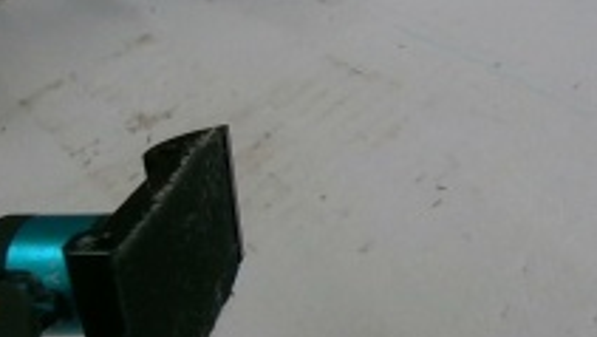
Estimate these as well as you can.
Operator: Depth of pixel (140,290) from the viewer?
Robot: ~81 mm
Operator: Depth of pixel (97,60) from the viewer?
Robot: ~352 mm
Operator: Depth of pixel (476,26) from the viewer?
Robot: ~295 mm
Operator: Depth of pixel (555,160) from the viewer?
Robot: ~219 mm
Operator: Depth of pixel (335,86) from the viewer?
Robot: ~287 mm
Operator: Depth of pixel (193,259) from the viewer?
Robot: ~97 mm
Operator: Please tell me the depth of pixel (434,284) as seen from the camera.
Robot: ~194 mm
